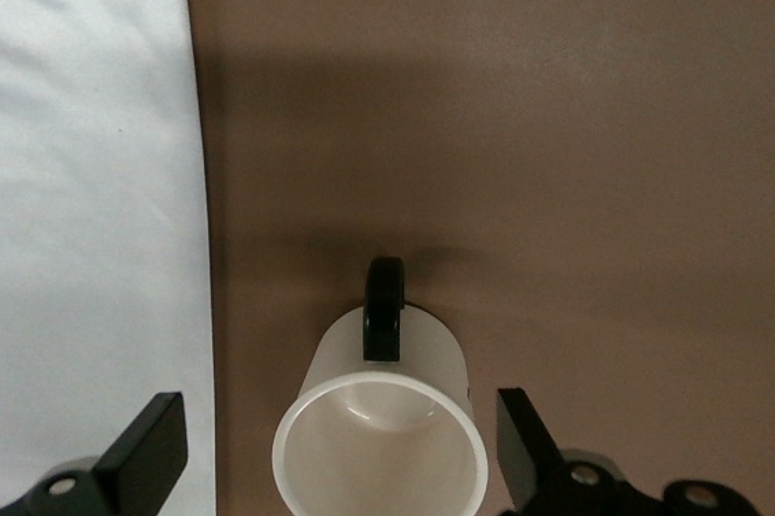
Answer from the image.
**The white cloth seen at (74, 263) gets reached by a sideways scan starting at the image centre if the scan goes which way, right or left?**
Left

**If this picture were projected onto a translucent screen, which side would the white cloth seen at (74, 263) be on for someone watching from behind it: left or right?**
Right

